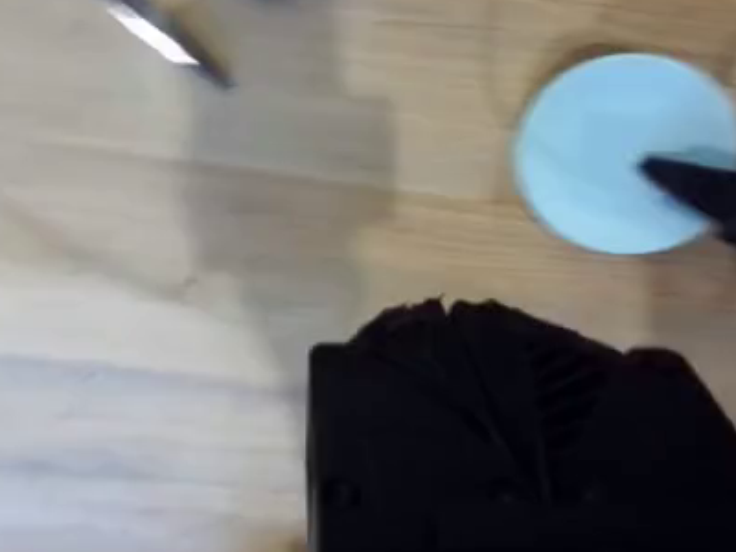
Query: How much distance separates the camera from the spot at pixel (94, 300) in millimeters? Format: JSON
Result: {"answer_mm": 390}
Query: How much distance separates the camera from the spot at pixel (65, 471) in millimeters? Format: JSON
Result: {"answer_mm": 432}
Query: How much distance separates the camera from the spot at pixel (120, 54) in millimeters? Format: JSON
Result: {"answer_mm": 341}
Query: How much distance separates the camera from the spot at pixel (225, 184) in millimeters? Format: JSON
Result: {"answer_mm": 381}
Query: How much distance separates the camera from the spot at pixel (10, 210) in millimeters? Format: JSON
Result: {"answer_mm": 358}
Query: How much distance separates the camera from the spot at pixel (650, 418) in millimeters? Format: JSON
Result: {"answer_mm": 149}
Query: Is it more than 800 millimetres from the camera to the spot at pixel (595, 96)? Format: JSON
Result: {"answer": false}
